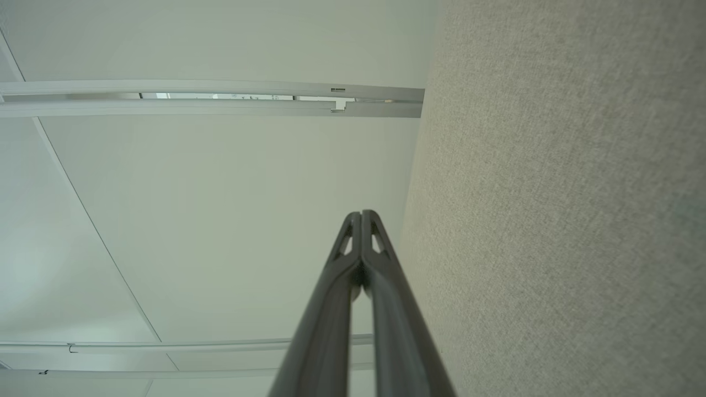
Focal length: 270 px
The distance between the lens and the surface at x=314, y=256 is 94.2 centimetres.
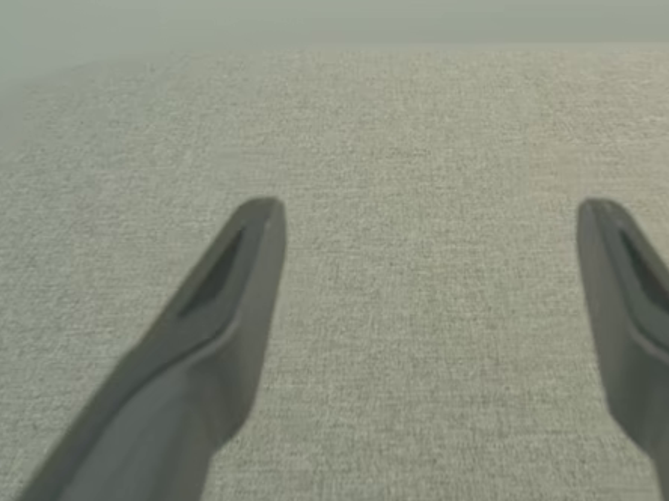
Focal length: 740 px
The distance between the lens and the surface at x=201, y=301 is 8.7 centimetres.
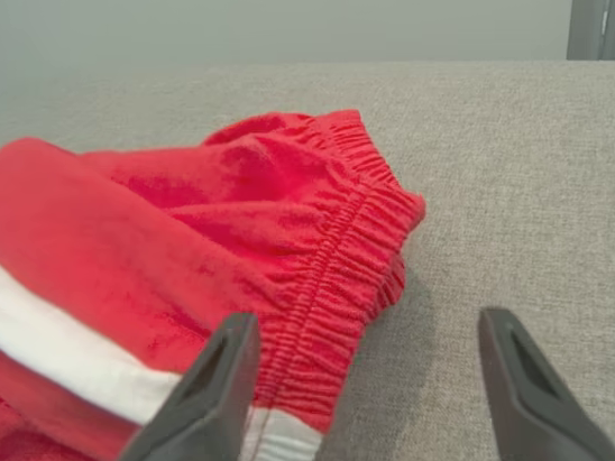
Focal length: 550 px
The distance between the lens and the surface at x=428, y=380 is 17.1 centimetres.
